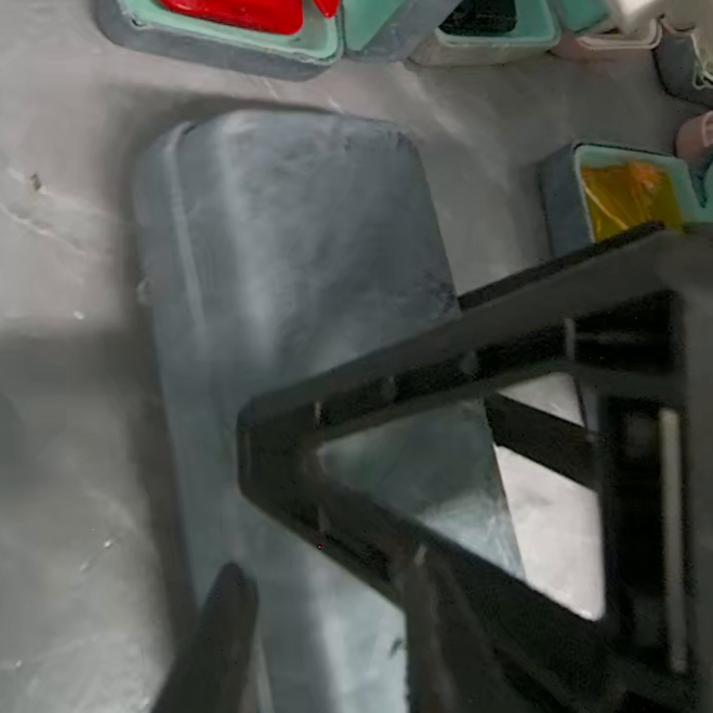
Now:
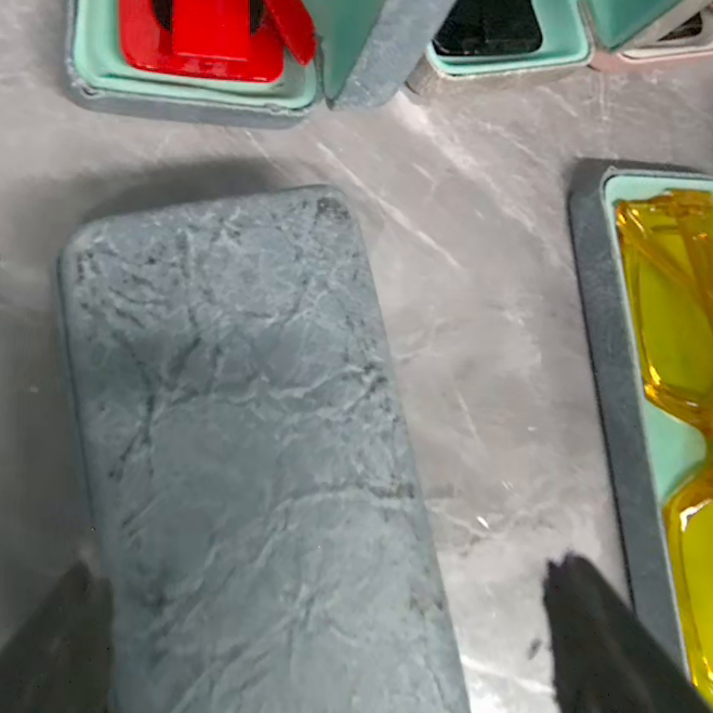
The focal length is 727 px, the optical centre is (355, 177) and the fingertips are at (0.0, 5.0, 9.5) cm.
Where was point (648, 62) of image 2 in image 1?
[599, 50]
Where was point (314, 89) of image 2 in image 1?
[335, 42]
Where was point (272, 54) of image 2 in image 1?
[294, 9]
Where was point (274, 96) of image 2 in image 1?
[298, 47]
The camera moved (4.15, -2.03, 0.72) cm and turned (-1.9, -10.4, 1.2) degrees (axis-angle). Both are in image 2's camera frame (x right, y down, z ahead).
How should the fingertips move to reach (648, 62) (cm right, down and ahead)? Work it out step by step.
In image 1: (599, 50)
Lens distortion: small
With the camera's turn undone = (599, 50) rotated by (1.9, 10.4, -1.2) degrees = (756, 6)
Parallax in x = 756 − 648 = 108 px
Pixels from centre = 756 − 355 = 401 px
Depth = (focal length × move right − pixels from centre × move ahead) ÷ parallax = (727 × 4.15 − 401 × 0.72) ÷ 108 = (3017.05 − 288.72) ÷ 108 = 2728.33 ÷ 108 = 25.3 cm
Right of the camera ≈ 10.2 cm
Down from the camera ≈ -3.8 cm
From the fingertips = (right, down, depth) − fingertips = (10.2, -3.8, 25.3) − (0.0, 5.0, 9.5) = (10.2, -8.8, 15.8) cm
Would the fingertips close on that exact spot? no
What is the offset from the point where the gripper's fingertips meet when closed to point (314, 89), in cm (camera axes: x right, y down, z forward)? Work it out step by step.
In image 1: (335, 42)
Lens distortion: small
With the camera's turn undone = (335, 42) rotated by (1.9, 10.4, -1.2) degrees = (465, 14)
Parallax in x = 465 − 314 = 151 px
Pixels from centre = 465 − 355 = 110 px
Depth = (focal length × move right − pixels from centre × move ahead) ÷ parallax = (727 × 4.15 − 110 × 0.72) ÷ 151 = (3017.05 − 79.2) ÷ 151 = 2937.85 ÷ 151 = 19.5 cm
Right of the camera ≈ -1.1 cm
Down from the camera ≈ -2.2 cm
From the fingertips = (right, down, depth) − fingertips = (-1.1, -2.2, 19.5) − (0.0, 5.0, 9.5) = (-1.1, -7.2, 10.0) cm
Would the fingertips close on that exact spot? no
